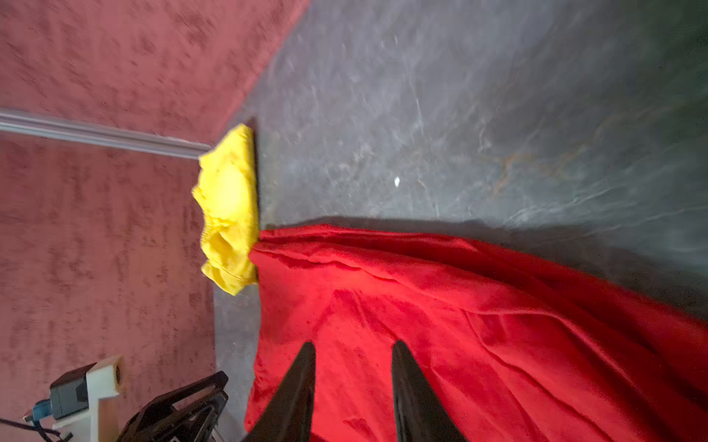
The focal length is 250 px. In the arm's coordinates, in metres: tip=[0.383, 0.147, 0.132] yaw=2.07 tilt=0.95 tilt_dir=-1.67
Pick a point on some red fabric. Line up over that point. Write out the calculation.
Red fabric: pixel (551, 356)
Spot straight below the gripper: (456, 303)
Error right in the image ≈ 0.045 m
Error up in the image ≈ -0.013 m
Image right, in the arm's axes = (cos(yaw), sin(yaw)) = (cos(2.07), sin(2.07)) = (-0.479, 0.878)
Image up, in the arm's axes = (-sin(yaw), cos(yaw)) = (-0.878, -0.479)
Move = error right × image right + error up × image up = 0.045 × (-0.479, 0.878) + (-0.013) × (-0.878, -0.479) = (-0.010, 0.046) m
Target = tip + move = (0.383, 0.147) + (-0.010, 0.046) = (0.373, 0.193) m
Length of the move = √((-0.010)² + 0.046²) = 0.047 m
Lined up before the move (within 0.02 m)? 0.047 ≥ 0.02, so no
